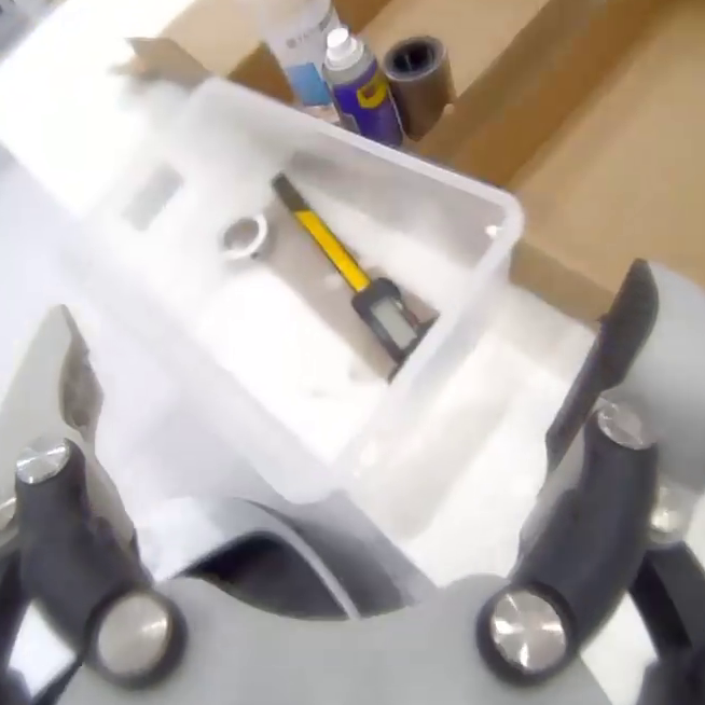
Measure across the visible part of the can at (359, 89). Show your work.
Actual span ≈ 4.2 cm
Endpoints: (335, 99), (386, 79)
Span in the image = √((386 − 335)² + (99 − 79)²) = 55 px
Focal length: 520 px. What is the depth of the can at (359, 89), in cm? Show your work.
Distance from the camera = focal length × actual span / span in the image = 520 × 4.2 / 55 = 39.7 cm
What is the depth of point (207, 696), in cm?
5.3
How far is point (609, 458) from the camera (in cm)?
7.5
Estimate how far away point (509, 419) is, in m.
0.327
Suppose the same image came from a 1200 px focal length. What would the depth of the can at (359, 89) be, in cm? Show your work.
Distance from the camera = focal length × actual span / span in the image = 1200 × 4.2 / 55 = 91.6 cm
